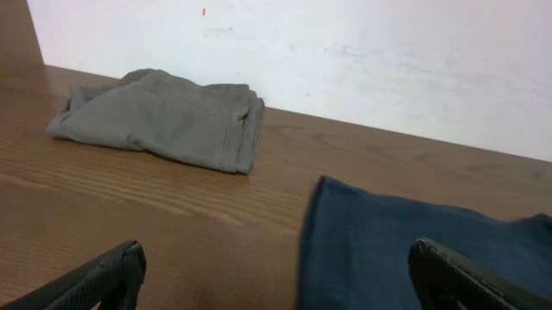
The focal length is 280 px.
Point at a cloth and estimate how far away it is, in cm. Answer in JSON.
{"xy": [158, 114], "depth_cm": 42.6}
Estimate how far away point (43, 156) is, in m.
0.35
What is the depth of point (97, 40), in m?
0.55
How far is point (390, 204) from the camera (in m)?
0.39
